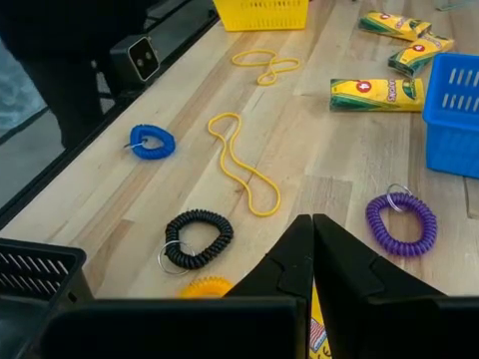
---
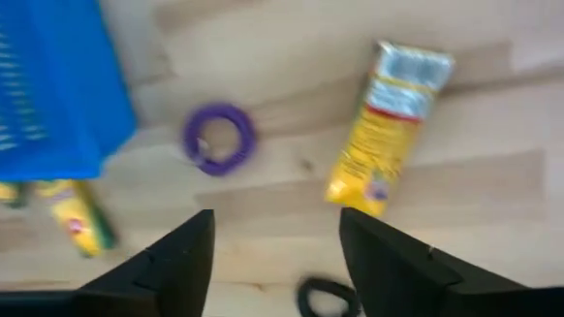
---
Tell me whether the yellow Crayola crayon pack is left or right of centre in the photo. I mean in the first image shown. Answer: Right.
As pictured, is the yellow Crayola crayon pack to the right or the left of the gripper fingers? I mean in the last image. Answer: Left.
